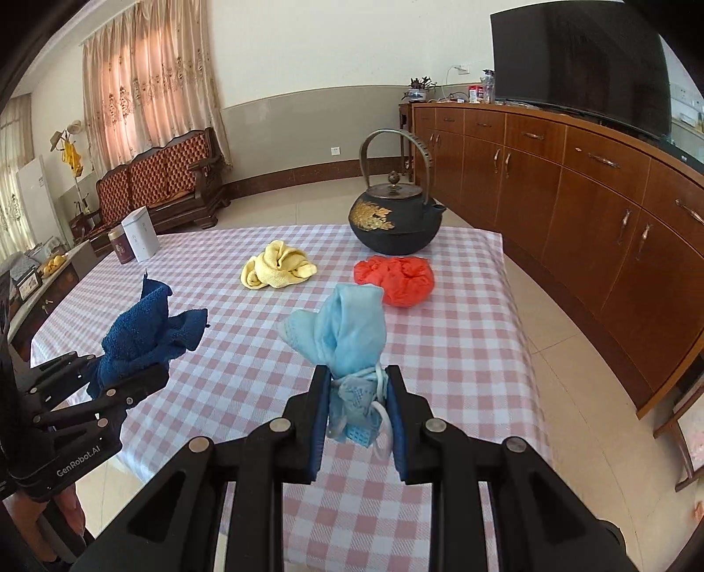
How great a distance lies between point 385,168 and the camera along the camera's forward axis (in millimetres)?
2531

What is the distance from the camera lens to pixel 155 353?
0.441 ft

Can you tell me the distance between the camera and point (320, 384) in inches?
3.91

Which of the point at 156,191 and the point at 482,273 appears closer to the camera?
the point at 482,273

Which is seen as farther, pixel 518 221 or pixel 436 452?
pixel 518 221

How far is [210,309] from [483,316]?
0.368m

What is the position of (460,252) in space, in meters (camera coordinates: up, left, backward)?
(0.081, -0.168, -0.407)

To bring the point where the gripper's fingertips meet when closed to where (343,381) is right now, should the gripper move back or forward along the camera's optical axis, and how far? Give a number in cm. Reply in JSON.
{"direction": "back", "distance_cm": 2.2}

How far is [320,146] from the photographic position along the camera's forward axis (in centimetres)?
230.1

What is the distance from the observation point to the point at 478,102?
132.8cm

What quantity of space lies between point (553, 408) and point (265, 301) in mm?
812

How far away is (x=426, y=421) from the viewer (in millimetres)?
79

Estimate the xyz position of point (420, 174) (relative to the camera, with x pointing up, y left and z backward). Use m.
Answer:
(1.071, -0.543, -2.021)

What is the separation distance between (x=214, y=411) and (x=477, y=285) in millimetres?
350

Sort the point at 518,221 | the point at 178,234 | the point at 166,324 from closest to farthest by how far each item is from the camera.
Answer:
the point at 166,324
the point at 178,234
the point at 518,221

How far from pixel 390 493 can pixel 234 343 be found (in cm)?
23.8

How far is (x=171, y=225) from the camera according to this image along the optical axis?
1767 mm

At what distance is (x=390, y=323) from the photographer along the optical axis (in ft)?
0.992

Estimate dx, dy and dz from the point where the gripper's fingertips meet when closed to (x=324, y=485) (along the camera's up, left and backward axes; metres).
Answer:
(-0.103, 0.024, -0.042)

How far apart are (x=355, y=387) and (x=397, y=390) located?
0.018 meters

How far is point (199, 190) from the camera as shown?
174.1 centimetres

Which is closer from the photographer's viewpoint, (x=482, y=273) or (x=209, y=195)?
(x=482, y=273)

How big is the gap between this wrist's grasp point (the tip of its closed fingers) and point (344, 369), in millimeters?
23

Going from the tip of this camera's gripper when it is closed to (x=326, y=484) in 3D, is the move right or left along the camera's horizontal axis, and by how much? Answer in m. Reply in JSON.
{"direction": "left", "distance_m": 0.023}

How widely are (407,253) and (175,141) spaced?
274.3cm

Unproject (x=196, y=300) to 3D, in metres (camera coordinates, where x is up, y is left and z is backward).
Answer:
(0.005, 0.255, -0.378)

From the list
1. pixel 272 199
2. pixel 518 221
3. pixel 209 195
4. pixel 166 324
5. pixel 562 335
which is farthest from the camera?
pixel 272 199
